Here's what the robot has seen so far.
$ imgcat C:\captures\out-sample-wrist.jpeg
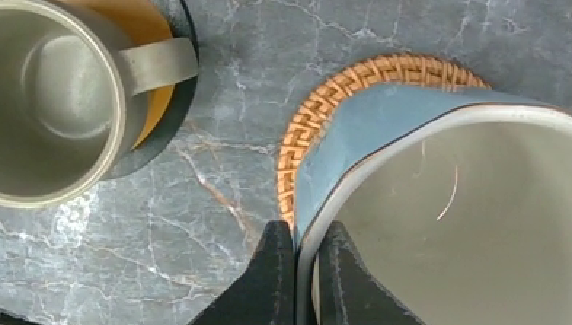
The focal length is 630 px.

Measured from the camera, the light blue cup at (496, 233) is 178 mm away.
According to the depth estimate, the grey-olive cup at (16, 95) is 237 mm from the camera.
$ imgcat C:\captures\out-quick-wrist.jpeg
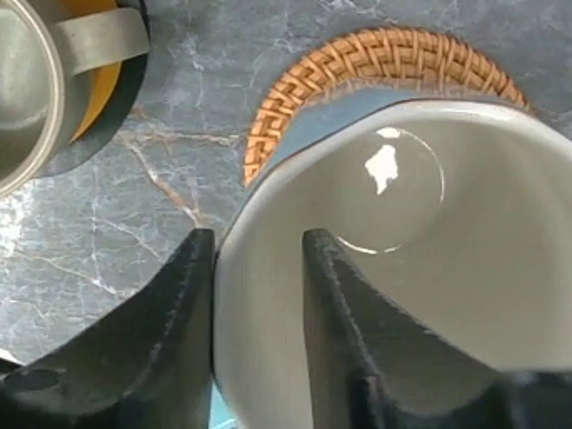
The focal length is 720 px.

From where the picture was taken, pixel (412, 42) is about 227 mm away.
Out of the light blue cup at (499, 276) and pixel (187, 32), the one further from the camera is pixel (187, 32).
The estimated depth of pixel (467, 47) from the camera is 229 mm.
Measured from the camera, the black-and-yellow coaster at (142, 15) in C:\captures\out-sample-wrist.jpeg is 238 mm away.
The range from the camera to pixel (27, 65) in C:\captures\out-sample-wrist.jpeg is 239 mm.
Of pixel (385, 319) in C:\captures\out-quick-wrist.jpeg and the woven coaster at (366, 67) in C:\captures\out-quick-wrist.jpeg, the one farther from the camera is the woven coaster at (366, 67) in C:\captures\out-quick-wrist.jpeg.
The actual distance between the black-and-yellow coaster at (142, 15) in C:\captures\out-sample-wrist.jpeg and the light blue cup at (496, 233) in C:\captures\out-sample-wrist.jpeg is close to 150 mm.
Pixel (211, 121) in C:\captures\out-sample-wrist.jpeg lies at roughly 249 mm from the camera.
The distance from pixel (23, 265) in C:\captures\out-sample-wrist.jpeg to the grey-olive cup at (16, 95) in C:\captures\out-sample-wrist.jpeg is 77 mm.
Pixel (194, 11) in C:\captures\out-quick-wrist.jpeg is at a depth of 230 mm.
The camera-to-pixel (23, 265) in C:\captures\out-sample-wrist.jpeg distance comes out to 270 mm.
